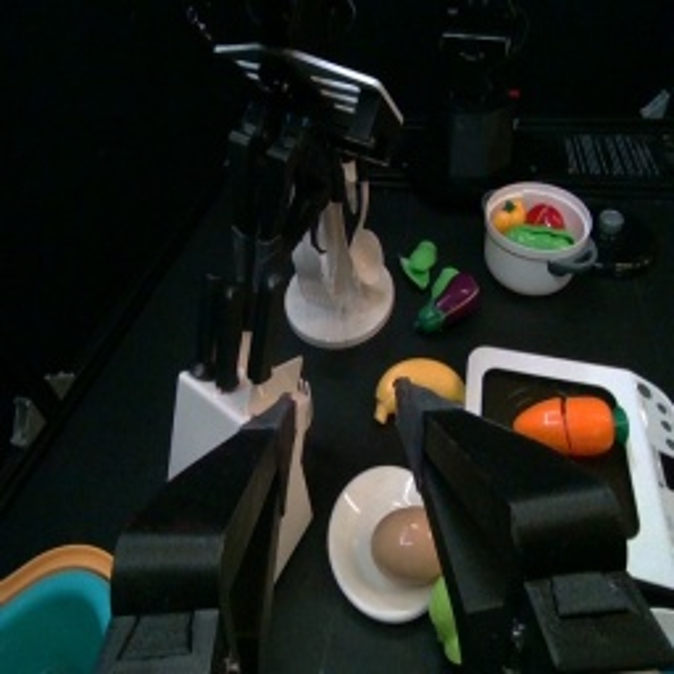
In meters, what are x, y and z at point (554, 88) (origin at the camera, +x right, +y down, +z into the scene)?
(0.394, -0.346, 0.747)

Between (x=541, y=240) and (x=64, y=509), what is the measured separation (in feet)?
1.829

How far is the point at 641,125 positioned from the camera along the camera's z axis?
2.361ft

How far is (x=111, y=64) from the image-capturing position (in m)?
0.501

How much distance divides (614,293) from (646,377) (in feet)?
0.345

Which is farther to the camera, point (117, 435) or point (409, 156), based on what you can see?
point (409, 156)

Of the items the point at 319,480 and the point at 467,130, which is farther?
the point at 467,130

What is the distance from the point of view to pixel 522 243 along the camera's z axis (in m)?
0.487

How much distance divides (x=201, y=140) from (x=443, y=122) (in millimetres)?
401

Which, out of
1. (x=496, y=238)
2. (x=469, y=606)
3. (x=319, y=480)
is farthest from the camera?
(x=496, y=238)

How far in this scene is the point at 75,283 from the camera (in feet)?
1.533

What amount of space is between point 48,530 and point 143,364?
0.543ft

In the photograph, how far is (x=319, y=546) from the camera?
14.08 inches

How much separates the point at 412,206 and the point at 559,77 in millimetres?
357

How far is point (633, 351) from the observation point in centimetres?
44.5

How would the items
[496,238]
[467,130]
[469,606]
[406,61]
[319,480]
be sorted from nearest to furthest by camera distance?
[469,606] < [319,480] < [496,238] < [467,130] < [406,61]

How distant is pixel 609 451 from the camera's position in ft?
1.127

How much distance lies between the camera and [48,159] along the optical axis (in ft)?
1.402

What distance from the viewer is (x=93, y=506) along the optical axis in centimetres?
39.9

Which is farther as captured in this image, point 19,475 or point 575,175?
point 575,175

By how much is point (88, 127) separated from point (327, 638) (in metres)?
0.482

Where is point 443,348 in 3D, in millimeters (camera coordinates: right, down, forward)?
(120, 7, 473)

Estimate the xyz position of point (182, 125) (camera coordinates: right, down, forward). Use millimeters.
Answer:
(-245, -255, 648)
